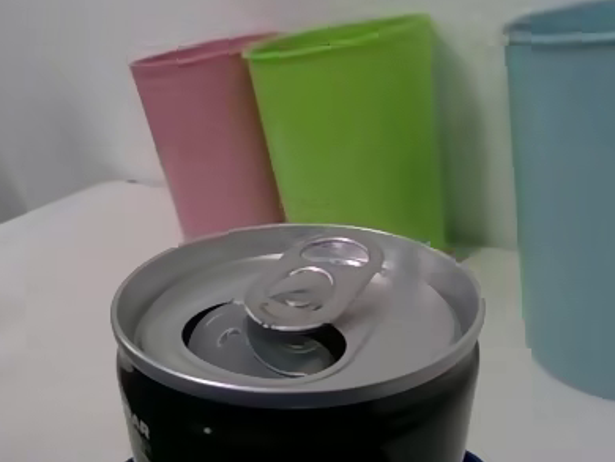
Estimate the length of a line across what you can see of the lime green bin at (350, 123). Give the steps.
Actual size: about 14.0 cm
Edge pixels: (268, 140), (435, 131)
Apparent size = sqrt((435 - 268)^2 + (140 - 131)^2) = 167 px
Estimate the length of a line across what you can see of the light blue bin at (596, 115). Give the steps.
Actual size: about 25.8 cm
Edge pixels: (594, 2), (594, 393)
Apparent size = 393 - 2 = 391 px
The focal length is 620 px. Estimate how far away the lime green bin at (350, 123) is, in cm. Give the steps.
Depth = focal length * actual size / apparent size = 620 * 14.0 / 167 = 52.0 cm
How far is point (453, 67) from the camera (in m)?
0.544
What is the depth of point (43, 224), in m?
0.957
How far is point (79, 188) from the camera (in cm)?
116.5
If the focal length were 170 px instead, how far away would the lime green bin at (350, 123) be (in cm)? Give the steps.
Depth = focal length * actual size / apparent size = 170 * 14.0 / 167 = 14.3 cm
